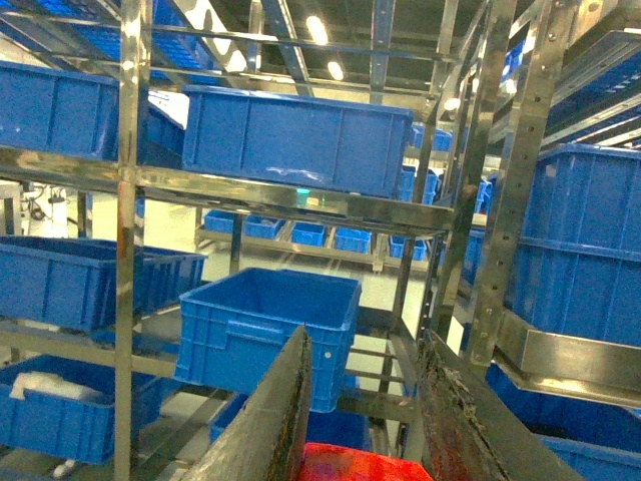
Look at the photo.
1. 200 centimetres — is the shelf seen at (x=299, y=199) closer than that to the camera?
Yep.
2. For this image, determine the depth of the spot at pixel (x=483, y=127).
Roughly 70.7 centimetres from the viewpoint.
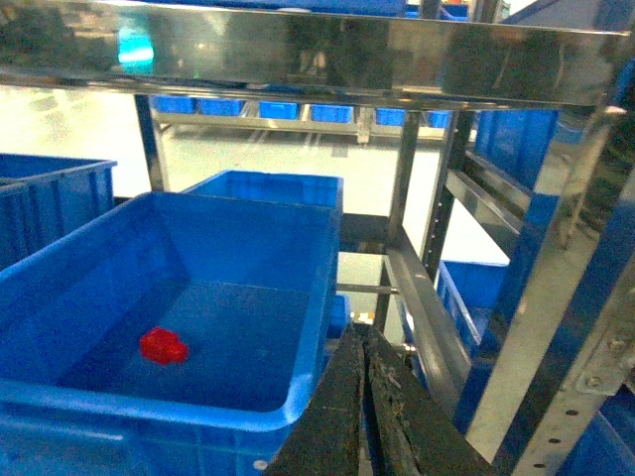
3. 50 centimetres — is the spot at pixel (x=377, y=26) closer than that to the camera?
Yep.
4. For this image, determine the depth of the red block seen at (x=164, y=345).
Roughly 52.0 centimetres from the viewpoint.
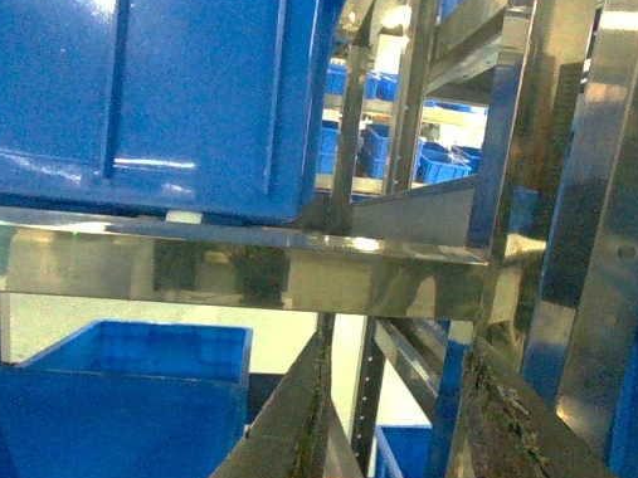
5. 67 centimetres — is the crate seen at (x=128, y=62) closer than that to the camera?
Yep.
6. For this image, determine the depth of the spot at pixel (x=219, y=193).
Roughly 33.4 centimetres from the viewpoint.
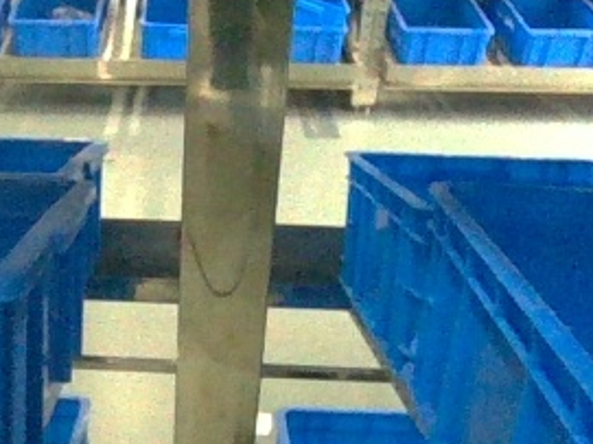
7. 100 centimetres — is the spot at pixel (x=486, y=390) closer than that to the camera?
Yep.
8. For this image, determine the depth of the spot at pixel (x=401, y=237).
Roughly 82.4 centimetres from the viewpoint.
